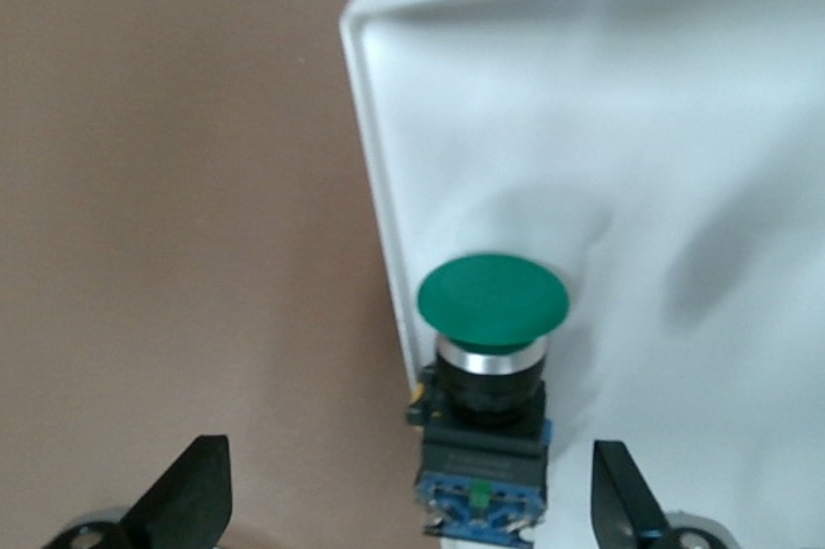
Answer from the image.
the green-capped button physical width ... 5.2 cm
the green-capped button range from camera ... 21.3 cm
